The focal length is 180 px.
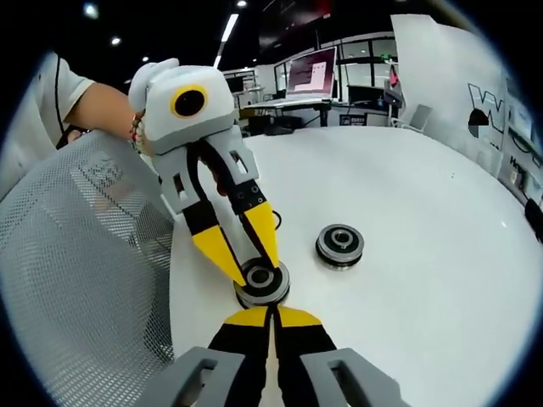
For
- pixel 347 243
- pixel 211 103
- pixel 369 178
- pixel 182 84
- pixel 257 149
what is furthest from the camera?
pixel 257 149

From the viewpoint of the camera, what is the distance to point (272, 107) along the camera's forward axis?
49.8cm

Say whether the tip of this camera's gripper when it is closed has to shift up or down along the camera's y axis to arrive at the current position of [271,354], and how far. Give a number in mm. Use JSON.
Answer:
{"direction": "down", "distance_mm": 33}

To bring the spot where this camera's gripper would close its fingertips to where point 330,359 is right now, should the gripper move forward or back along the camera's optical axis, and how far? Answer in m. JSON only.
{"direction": "back", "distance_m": 0.078}

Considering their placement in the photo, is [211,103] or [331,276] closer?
[211,103]

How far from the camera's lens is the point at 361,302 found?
11.8 centimetres

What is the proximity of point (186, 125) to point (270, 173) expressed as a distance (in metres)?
0.200

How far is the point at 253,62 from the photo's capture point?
3360mm

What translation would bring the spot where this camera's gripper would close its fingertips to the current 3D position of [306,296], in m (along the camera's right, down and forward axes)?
(0.022, 0.001, 0.004)

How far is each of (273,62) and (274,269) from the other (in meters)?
5.346

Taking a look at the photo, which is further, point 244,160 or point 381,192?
point 381,192

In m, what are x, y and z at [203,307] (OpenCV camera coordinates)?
(-0.058, 0.076, 0.127)

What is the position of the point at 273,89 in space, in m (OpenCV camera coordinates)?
(0.011, -3.389, 3.928)

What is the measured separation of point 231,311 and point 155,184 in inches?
9.31

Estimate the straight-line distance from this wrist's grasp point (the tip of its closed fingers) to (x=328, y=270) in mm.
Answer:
50

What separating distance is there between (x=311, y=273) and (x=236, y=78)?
3.582m

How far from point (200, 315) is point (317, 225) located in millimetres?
145

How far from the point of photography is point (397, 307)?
0.106m

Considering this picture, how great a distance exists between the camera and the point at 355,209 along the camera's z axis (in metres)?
0.204

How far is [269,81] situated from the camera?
377.4 cm

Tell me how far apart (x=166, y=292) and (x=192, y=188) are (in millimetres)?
135

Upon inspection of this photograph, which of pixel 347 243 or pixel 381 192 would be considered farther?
pixel 381 192

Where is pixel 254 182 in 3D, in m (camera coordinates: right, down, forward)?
(-0.015, -0.026, 0.139)

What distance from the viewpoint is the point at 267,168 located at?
318mm

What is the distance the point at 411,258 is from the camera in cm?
13.8

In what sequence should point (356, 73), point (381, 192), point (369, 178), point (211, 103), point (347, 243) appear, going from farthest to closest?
1. point (356, 73)
2. point (369, 178)
3. point (381, 192)
4. point (347, 243)
5. point (211, 103)

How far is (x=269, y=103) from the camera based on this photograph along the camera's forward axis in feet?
1.796
